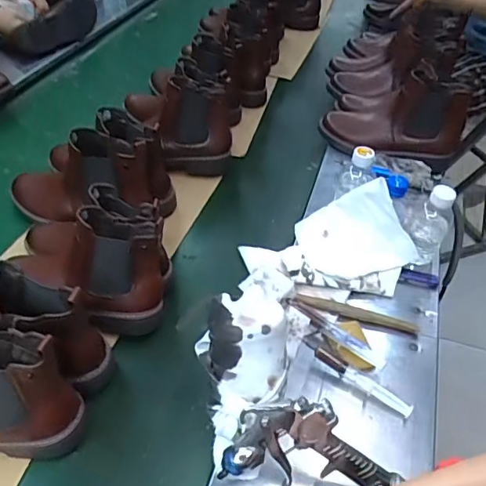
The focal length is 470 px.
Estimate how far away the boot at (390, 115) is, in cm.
93.3
